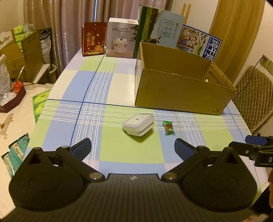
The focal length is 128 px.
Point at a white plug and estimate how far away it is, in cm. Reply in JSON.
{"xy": [138, 124], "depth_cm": 27.3}
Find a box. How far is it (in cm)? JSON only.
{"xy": [179, 91], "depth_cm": 33.9}
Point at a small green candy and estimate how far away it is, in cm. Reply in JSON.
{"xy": [168, 127], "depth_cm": 33.6}
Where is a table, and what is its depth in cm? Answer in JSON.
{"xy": [56, 96], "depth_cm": 36.2}
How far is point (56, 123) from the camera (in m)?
0.30
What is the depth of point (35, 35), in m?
0.77
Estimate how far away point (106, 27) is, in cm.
48.7
